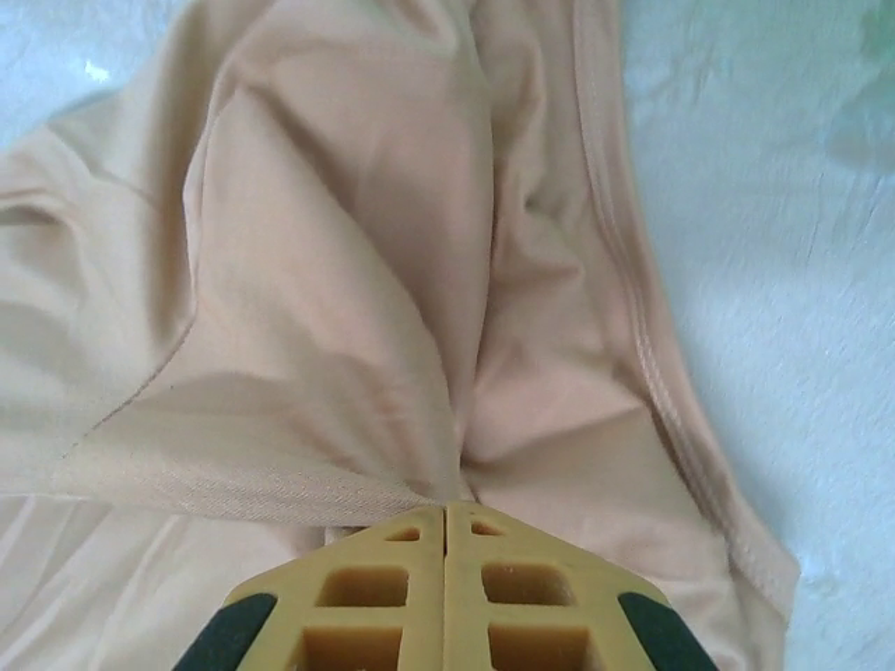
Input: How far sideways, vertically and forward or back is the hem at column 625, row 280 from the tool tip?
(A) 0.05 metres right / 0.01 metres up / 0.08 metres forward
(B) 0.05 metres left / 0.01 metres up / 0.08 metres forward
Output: A
